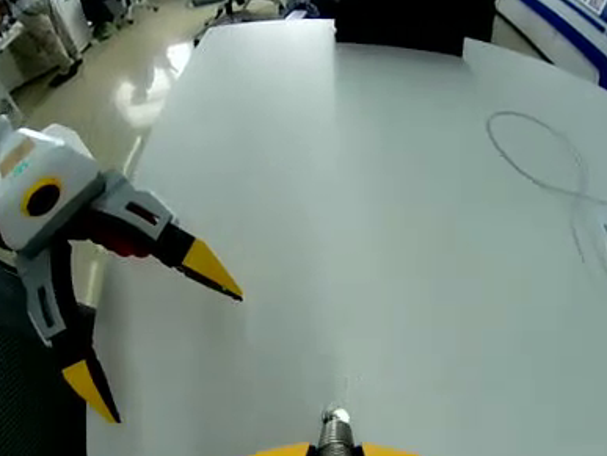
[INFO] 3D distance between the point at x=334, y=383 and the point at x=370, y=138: 260 millimeters
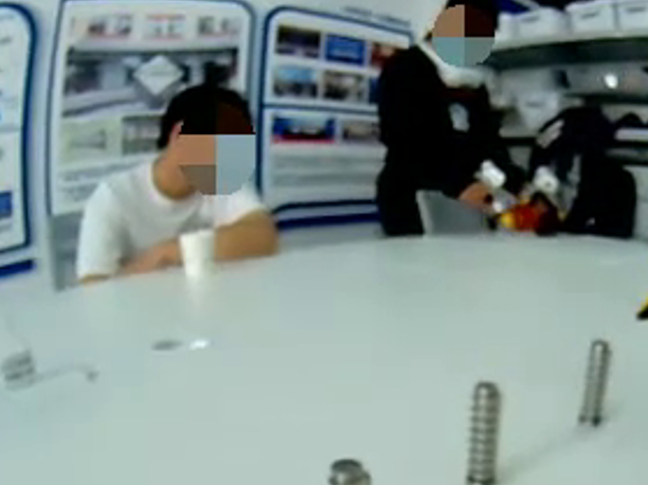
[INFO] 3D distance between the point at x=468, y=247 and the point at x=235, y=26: 1688 millimeters
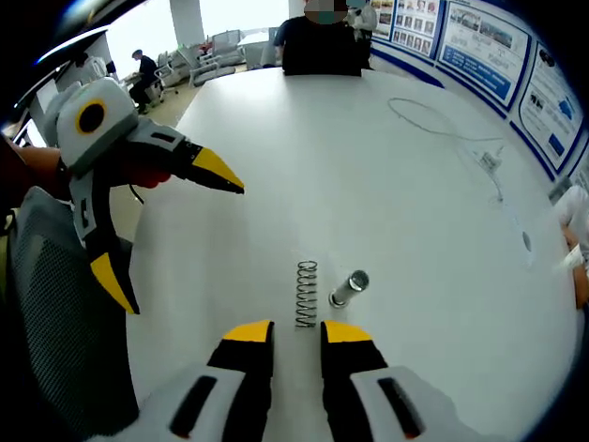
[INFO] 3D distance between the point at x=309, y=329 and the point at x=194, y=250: 127 millimeters
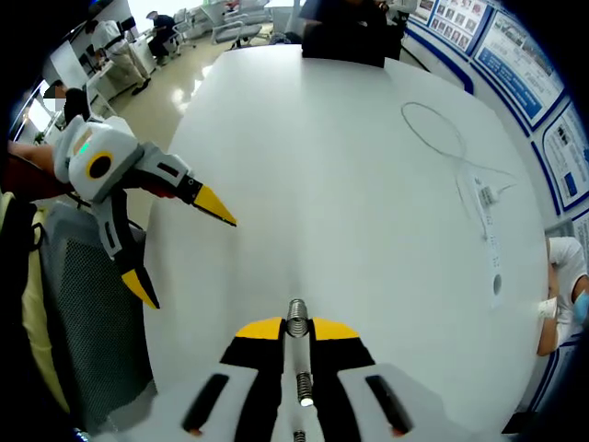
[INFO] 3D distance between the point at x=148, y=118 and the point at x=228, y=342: 2190 millimeters
